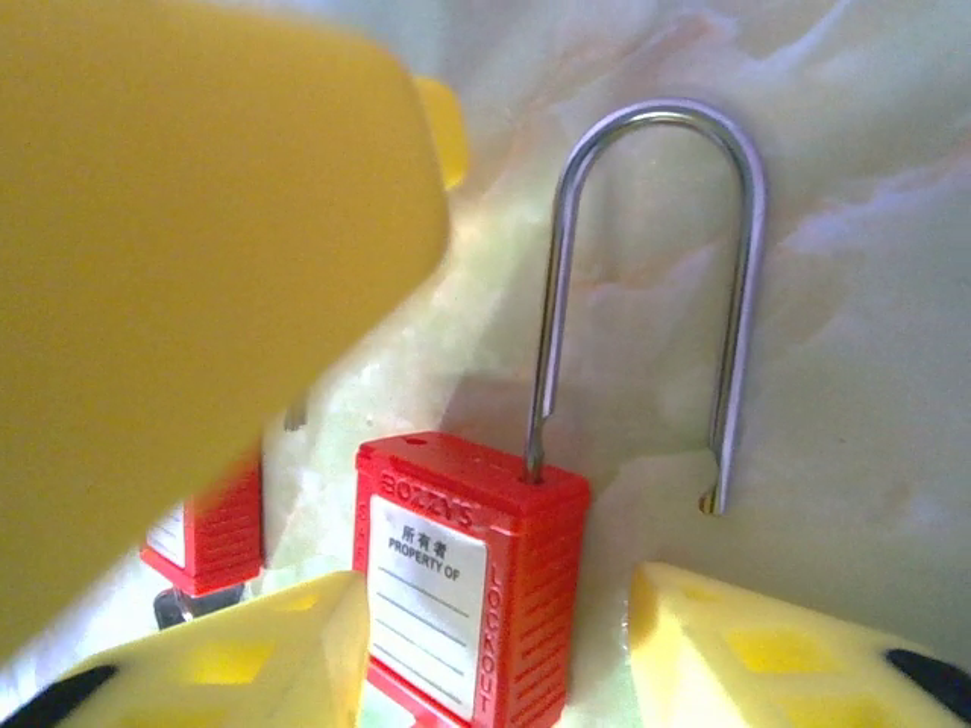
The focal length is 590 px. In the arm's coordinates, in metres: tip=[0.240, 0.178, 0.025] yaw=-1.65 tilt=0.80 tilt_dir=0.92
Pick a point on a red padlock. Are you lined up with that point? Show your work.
Red padlock: at (472, 593)
Where the gripper would land, going straight down: (500, 596)
Error right in the image ~ -0.004 m
Error up in the image ~ 0.001 m
Image right, in the arm's axes = (cos(yaw), sin(yaw)) = (cos(-1.65), sin(-1.65)) = (-0.079, -0.997)
Image up, in the arm's axes = (-sin(yaw), cos(yaw)) = (0.997, -0.079)
Move = error right * image right + error up * image up = -0.004 * (-0.079, -0.997) + 0.001 * (0.997, -0.079) = (0.001, 0.004) m
New position = tip + move = (0.240, 0.178) + (0.001, 0.004) = (0.241, 0.182) m
Length of the move = sqrt(0.001**2 + 0.004**2) = 0.004 m
Lined up (within 0.02 m)? 0.004 < 0.02, so yes
